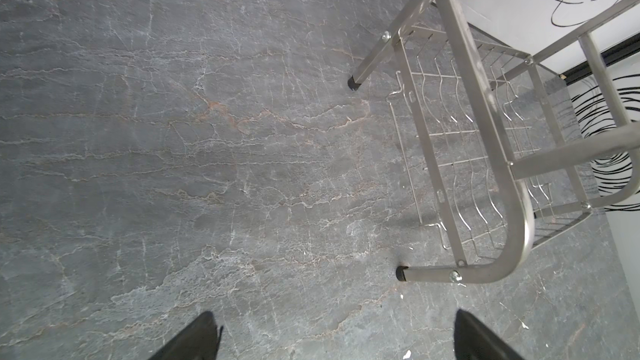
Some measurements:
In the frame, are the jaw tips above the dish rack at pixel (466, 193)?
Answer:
no
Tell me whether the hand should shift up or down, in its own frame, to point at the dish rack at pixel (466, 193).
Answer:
down
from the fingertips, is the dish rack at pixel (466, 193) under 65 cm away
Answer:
yes
